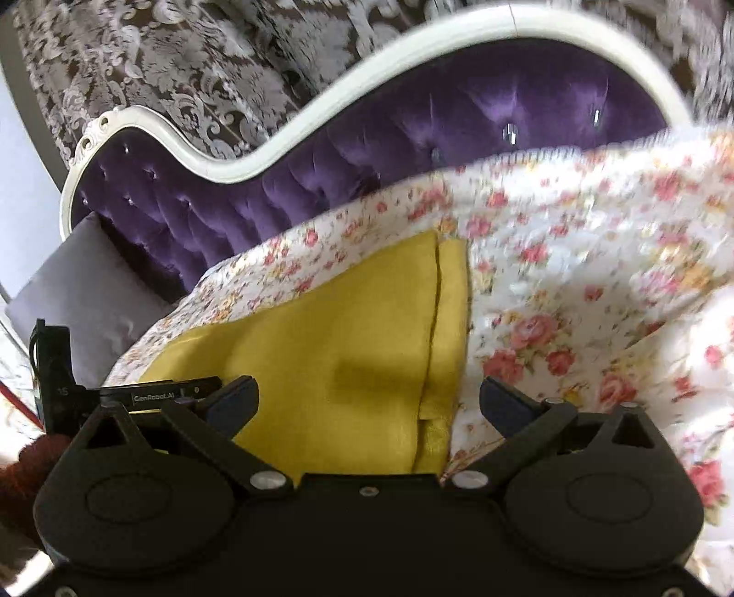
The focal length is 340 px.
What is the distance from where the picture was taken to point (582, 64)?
231 millimetres

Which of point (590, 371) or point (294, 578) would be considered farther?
point (590, 371)

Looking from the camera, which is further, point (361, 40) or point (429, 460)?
point (361, 40)

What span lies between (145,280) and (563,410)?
2.680ft

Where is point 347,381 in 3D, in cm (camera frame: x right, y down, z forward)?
(-1.4, 4.8, 19.8)

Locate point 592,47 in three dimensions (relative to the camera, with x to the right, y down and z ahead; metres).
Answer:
(0.225, -0.257, 0.218)

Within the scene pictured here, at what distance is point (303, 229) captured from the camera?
0.446 m

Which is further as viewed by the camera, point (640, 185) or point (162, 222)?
point (162, 222)

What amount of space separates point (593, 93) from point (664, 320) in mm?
257

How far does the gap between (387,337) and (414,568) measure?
17.1cm

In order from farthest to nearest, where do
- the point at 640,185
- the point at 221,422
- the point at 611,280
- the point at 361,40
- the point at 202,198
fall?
1. the point at 202,198
2. the point at 361,40
3. the point at 640,185
4. the point at 611,280
5. the point at 221,422

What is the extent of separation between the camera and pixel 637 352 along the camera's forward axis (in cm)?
12.0

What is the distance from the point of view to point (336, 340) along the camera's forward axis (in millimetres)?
232

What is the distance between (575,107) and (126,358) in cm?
82.4

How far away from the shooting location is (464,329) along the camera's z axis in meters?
0.193

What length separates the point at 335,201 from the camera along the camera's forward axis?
466 millimetres

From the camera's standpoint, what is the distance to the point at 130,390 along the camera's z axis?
7.58 inches

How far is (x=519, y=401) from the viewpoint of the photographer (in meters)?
0.096

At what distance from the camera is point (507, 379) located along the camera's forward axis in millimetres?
158

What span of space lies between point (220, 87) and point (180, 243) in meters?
0.357

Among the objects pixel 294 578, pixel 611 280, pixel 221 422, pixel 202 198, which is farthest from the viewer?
pixel 202 198

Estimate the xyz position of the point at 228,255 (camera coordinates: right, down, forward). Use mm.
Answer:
(-297, -93, 663)
